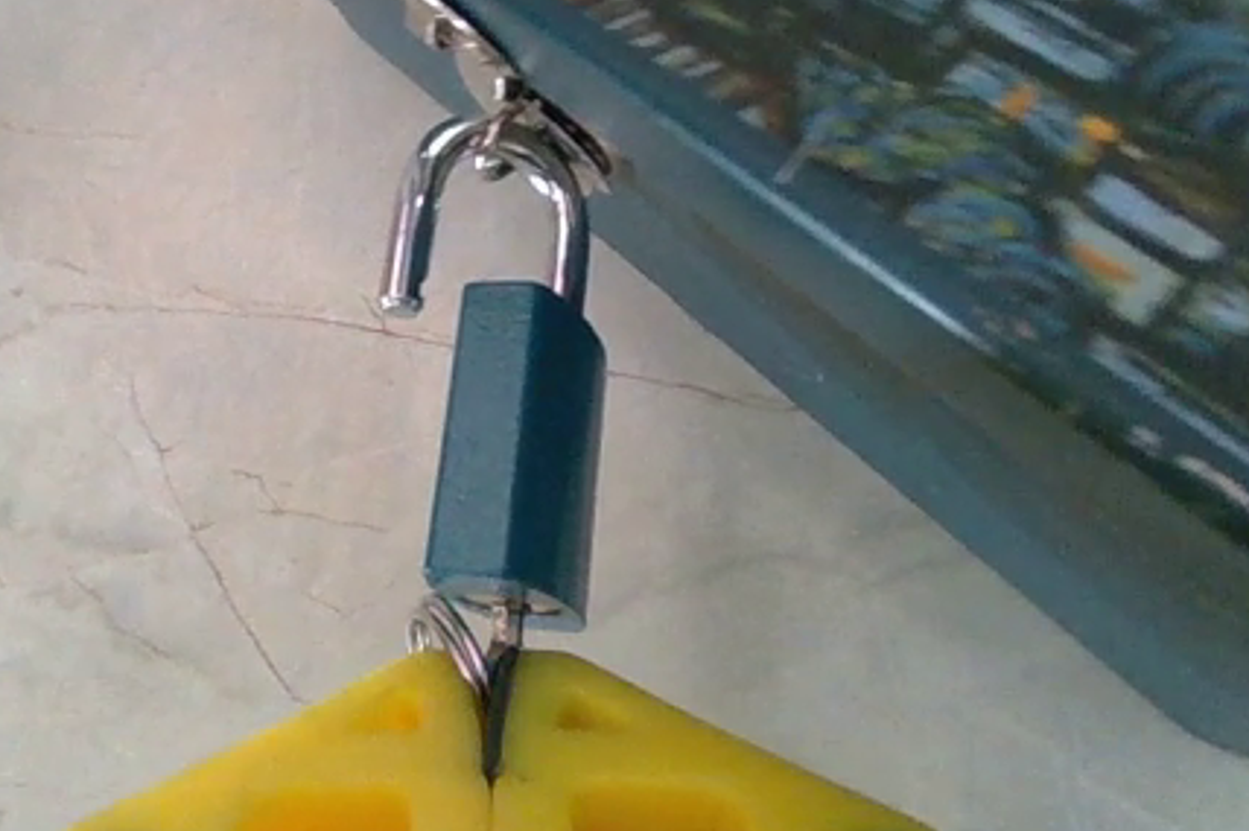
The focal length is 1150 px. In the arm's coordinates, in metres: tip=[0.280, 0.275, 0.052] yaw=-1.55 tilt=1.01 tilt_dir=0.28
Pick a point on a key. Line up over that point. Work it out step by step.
Key: at (497, 663)
Spot straight below the gripper: (639, 773)
Offset right in the image: about 0.003 m
Offset up in the image: about 0.003 m
Image right, in the arm's axes = (cos(yaw), sin(yaw)) = (cos(-1.55), sin(-1.55)) = (0.021, -1.000)
Image up, in the arm's axes = (-sin(yaw), cos(yaw)) = (1.000, 0.021)
Move = offset right * image right + offset up * image up = 0.003 * (0.021, -1.000) + 0.003 * (1.000, 0.021) = (0.003, -0.003) m
Target = tip + move = (0.280, 0.275) + (0.003, -0.003) = (0.283, 0.272) m
Distance to move = sqrt(0.003^2 + (-0.003)^2) = 0.004 m
Lined up before moving (within 0.02 m)? 0.004 < 0.02, so yes
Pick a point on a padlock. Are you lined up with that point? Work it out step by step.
Padlock: at (517, 447)
Spot straight below the gripper: (639, 773)
Offset right in the image: about 0.007 m, ignoring height (the point only appears left of the landing spot because of the viewpoint)
Offset up in the image: about 0.019 m
Image right, in the arm's axes = (cos(yaw), sin(yaw)) = (cos(-1.55), sin(-1.55)) = (0.021, -1.000)
Image up, in the arm's axes = (-sin(yaw), cos(yaw)) = (1.000, 0.021)
Move = offset right * image right + offset up * image up = 0.007 * (0.021, -1.000) + 0.019 * (1.000, 0.021) = (0.019, -0.007) m
Target = tip + move = (0.280, 0.275) + (0.019, -0.007) = (0.299, 0.268) m
Distance to move = sqrt(0.019^2 + (-0.007)^2) = 0.02025 m
Lined up (within 0.02 m)? 0.02025 >= 0.02, so no
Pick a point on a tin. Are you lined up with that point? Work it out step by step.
Tin: at (955, 24)
Spot straight below the gripper: (639, 773)
Offset right in the image: about 0.044 m
Offset up in the image: about 0.032 m
Image right, in the arm's axes = (cos(yaw), sin(yaw)) = (cos(-1.55), sin(-1.55)) = (0.021, -1.000)
Image up, in the arm's axes = (-sin(yaw), cos(yaw)) = (1.000, 0.021)
Move = offset right * image right + offset up * image up = 0.044 * (0.021, -1.000) + 0.032 * (1.000, 0.021) = (0.033, -0.043) m
Target = tip + move = (0.280, 0.275) + (0.033, -0.043) = (0.313, 0.232) m
Distance to move = sqrt(0.033^2 + (-0.043)^2) = 0.054 m
Lined up (within 0.02 m)? 0.054 >= 0.02, so no
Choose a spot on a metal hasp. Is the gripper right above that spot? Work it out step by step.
Metal hasp: at (488, 97)
Spot straight below the gripper: (639, 773)
Offset right in the image: about 0.005 m, ignoring height (the point only appears left of the landing spot because of the viewpoint)
Offset up in the image: about 0.053 m
Image right, in the arm's axes = (cos(yaw), sin(yaw)) = (cos(-1.55), sin(-1.55)) = (0.021, -1.000)
Image up, in the arm's axes = (-sin(yaw), cos(yaw)) = (1.000, 0.021)
Move = offset right * image right + offset up * image up = 0.005 * (0.021, -1.000) + 0.053 * (1.000, 0.021) = (0.053, -0.004) m
Target = tip + move = (0.280, 0.275) + (0.053, -0.004) = (0.333, 0.271) m
Distance to move = sqrt(0.053^2 + (-0.004)^2) = 0.053 m
Lined up (within 0.02 m)? 0.053 >= 0.02, so no
